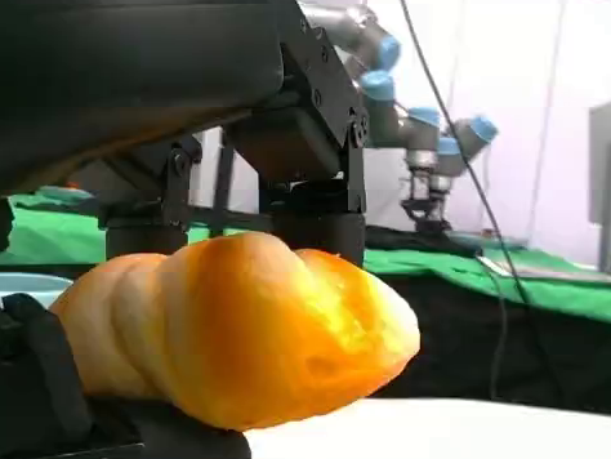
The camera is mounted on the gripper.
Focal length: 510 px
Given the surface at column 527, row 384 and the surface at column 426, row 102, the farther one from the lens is the surface at column 426, row 102.
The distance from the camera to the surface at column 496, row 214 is 2.0 m.
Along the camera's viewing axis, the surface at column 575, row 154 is 2.0 m out.
